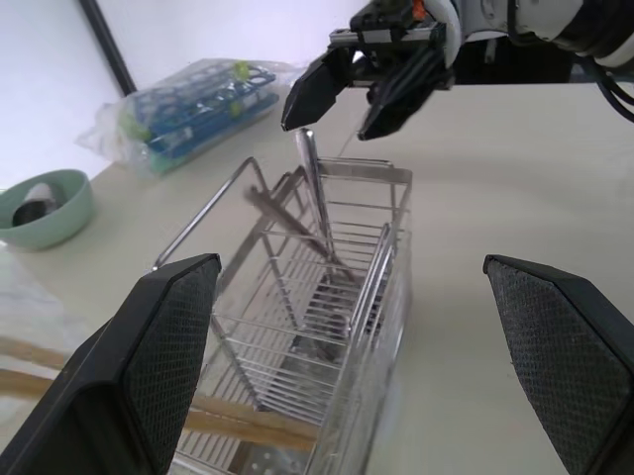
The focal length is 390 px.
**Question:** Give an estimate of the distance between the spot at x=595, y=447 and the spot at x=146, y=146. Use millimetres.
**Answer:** approximately 624 mm

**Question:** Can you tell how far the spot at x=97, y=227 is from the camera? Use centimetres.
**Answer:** approximately 53.1 cm

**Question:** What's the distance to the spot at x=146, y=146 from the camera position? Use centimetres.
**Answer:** approximately 58.2 cm

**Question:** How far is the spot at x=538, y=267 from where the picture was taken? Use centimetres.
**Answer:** approximately 8.4 cm

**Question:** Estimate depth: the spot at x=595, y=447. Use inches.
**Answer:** approximately 2.5 in

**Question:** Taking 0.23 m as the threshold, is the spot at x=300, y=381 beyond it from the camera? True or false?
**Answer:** true

